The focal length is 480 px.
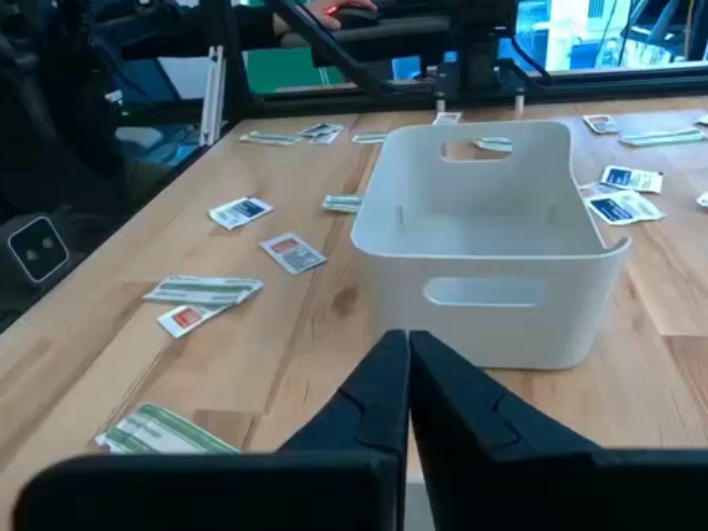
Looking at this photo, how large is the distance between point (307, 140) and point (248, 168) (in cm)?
10.4

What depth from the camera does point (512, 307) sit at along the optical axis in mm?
241

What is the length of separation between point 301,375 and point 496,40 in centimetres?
56.1

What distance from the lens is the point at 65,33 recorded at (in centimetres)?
69.8

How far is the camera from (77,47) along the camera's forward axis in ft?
2.35

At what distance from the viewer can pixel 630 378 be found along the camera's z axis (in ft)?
0.83

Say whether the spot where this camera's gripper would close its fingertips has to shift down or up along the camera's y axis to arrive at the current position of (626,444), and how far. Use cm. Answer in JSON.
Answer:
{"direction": "down", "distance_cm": 6.7}

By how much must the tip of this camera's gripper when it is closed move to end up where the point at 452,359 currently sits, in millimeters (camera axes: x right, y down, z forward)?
(4, -2, -22)

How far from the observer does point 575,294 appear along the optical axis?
22.8 cm

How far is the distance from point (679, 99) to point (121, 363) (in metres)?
0.71

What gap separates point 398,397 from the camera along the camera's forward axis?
7.1cm

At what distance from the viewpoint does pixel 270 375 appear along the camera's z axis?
11.36 inches

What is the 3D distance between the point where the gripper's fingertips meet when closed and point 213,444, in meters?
0.18

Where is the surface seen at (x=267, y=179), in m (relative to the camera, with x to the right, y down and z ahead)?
(-0.096, -0.097, 0.537)

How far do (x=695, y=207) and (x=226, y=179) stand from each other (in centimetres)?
46.6

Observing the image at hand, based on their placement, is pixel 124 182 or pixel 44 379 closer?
pixel 44 379

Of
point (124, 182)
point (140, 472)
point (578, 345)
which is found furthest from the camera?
point (124, 182)

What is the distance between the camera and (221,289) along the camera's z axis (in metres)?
0.37

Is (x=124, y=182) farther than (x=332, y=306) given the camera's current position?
Yes

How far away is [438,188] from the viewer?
407 mm

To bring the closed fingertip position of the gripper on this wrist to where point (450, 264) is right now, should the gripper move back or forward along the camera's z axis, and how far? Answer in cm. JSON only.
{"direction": "forward", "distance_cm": 12.0}

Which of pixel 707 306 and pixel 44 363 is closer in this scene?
pixel 707 306

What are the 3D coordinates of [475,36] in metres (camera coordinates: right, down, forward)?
(0.165, -0.311, 0.639)

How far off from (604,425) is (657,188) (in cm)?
28.6

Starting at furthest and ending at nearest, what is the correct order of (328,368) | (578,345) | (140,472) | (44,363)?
(44,363), (328,368), (578,345), (140,472)

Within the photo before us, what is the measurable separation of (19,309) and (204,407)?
8.46 inches

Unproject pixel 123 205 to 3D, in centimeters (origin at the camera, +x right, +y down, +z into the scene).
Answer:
(-25.3, -6.5, 52.6)
